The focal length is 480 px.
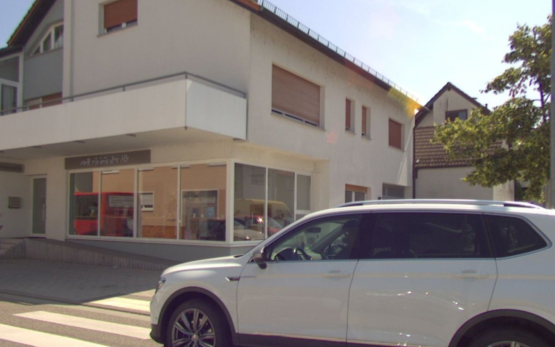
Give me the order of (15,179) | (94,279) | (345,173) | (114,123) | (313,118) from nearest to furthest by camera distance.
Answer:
1. (94,279)
2. (114,123)
3. (313,118)
4. (345,173)
5. (15,179)

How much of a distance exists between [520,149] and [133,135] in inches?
355

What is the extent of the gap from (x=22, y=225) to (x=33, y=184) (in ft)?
5.31

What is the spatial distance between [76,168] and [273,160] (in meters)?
7.19

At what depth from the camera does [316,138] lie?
15933mm

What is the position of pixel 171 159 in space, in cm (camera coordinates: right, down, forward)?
(-316, -39, 1457)

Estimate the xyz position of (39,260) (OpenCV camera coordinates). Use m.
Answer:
(-7.96, 2.84, 16.28)

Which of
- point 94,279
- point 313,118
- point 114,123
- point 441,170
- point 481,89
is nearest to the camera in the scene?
point 481,89

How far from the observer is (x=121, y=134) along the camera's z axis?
12.4 meters

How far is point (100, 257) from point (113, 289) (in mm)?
4553

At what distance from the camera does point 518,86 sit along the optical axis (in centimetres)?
899

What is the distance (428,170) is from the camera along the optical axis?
23208 millimetres

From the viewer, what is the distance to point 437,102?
1263 inches

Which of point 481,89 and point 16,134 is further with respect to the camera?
point 16,134

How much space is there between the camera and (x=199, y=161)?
45.8 feet

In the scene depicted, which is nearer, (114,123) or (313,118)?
(114,123)

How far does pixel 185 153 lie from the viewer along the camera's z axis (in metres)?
14.2

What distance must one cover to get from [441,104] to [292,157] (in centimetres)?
1951

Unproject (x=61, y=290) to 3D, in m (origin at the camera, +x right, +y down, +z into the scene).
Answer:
(-4.52, 2.39, 10.15)

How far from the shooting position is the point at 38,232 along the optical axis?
767 inches

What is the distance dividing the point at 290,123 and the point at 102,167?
650 cm

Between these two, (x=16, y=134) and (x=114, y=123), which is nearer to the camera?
(x=114, y=123)

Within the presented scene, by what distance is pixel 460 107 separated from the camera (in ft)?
102
